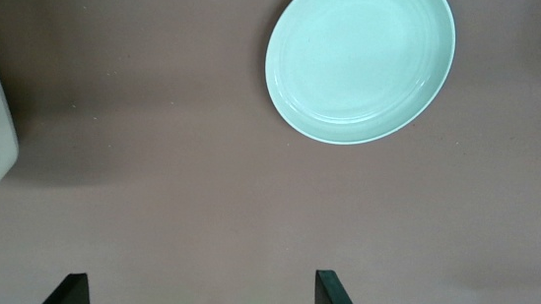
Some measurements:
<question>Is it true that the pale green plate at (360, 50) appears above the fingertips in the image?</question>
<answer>Yes.</answer>
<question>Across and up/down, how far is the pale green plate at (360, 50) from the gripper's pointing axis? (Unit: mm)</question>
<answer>It's 152 mm right and 132 mm up.</answer>
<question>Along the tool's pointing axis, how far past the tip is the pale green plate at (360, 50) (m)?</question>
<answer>Looks like 0.260 m.</answer>
